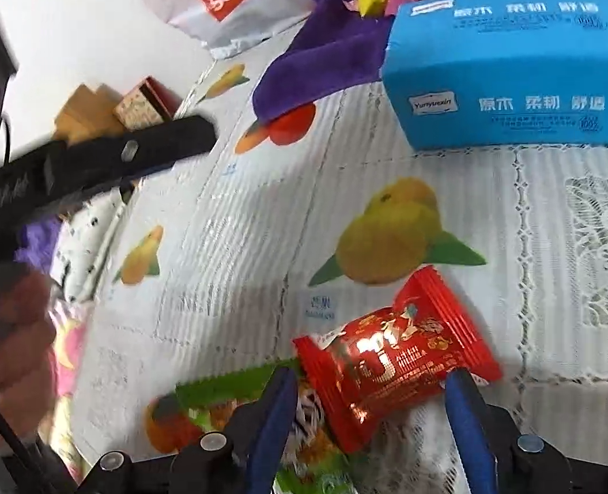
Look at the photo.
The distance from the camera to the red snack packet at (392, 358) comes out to 119 millimetres.
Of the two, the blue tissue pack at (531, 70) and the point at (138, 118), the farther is the point at (138, 118).
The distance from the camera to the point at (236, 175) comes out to 285 millimetres.
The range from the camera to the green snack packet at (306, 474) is 105 millimetres.
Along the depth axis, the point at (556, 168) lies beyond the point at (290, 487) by 38 millimetres.
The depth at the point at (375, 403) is 117 millimetres.
